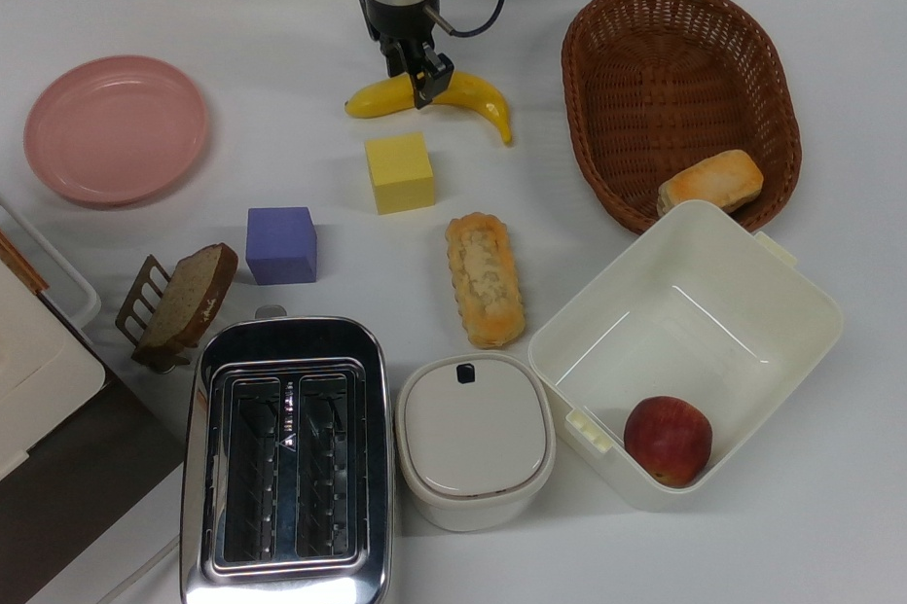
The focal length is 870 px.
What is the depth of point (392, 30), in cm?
87.6
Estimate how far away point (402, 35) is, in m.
0.882
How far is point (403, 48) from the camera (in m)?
0.915
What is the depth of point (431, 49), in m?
0.906
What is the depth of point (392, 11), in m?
0.852
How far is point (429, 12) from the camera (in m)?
0.870
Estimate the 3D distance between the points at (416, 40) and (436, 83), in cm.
5.0
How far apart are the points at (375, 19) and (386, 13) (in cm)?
2.7
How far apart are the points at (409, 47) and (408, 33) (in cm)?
3.8
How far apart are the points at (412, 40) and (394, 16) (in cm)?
4.7
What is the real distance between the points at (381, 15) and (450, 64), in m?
0.088
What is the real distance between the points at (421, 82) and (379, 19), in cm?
10.0
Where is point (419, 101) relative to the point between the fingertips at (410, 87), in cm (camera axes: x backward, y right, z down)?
2.3, 1.3, 2.2
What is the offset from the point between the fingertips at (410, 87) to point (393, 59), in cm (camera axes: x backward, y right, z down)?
1.5, -1.8, -2.8
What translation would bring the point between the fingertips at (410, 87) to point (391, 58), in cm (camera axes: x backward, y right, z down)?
1.8, -2.0, -2.8
